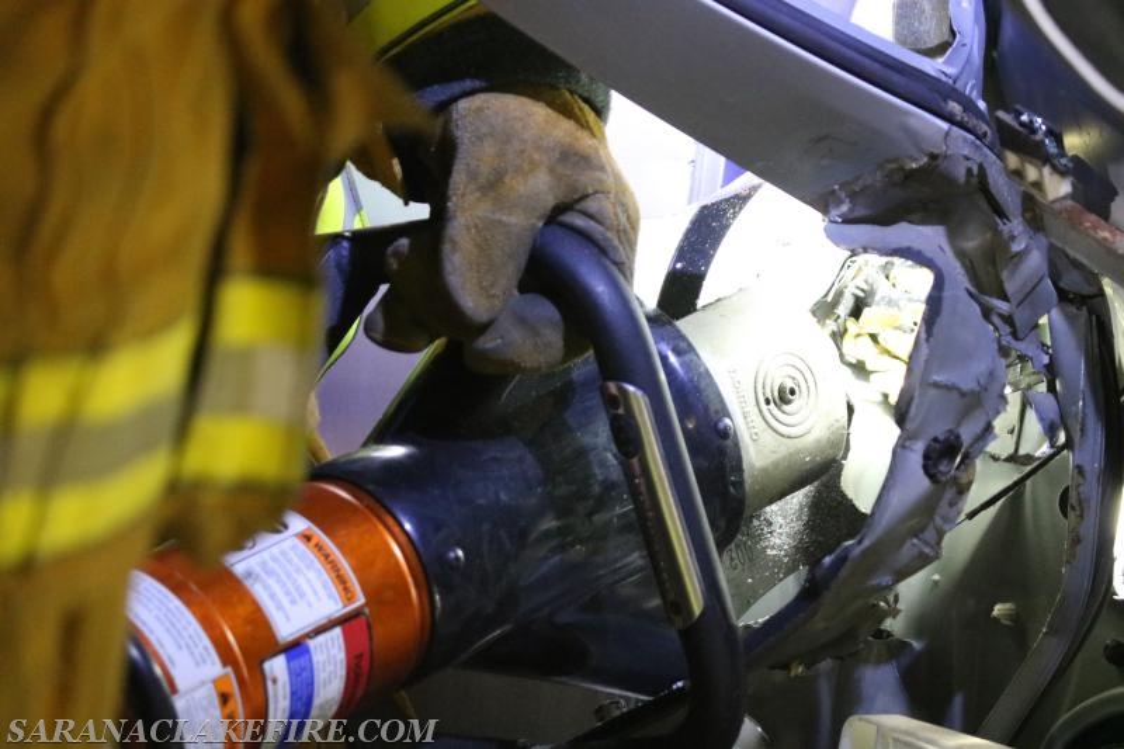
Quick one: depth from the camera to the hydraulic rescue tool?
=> 992 millimeters
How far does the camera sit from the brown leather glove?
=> 903 millimeters
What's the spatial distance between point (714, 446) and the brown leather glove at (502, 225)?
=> 300 millimeters
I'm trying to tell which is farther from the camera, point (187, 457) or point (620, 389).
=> Point (620, 389)
